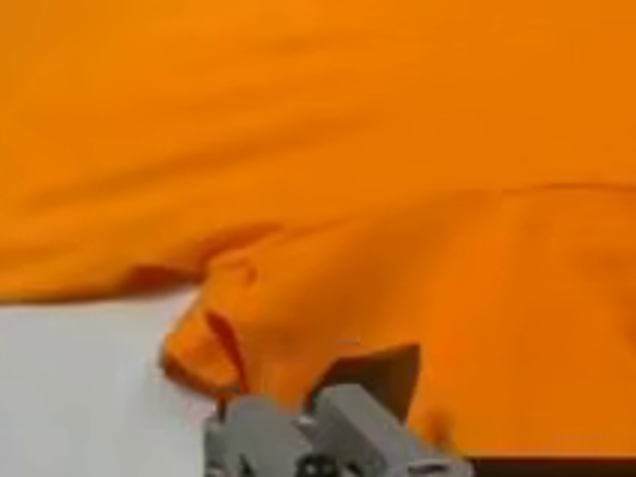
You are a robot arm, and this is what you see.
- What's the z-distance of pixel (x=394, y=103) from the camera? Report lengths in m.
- around 0.369 m
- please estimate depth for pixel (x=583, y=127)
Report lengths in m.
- around 0.326 m
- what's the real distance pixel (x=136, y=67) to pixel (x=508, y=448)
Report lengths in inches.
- around 11.0 in
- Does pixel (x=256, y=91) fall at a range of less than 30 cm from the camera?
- nope
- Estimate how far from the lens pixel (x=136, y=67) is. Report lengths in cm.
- around 44.3 cm
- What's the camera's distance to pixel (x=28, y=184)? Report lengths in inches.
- around 14.7 in
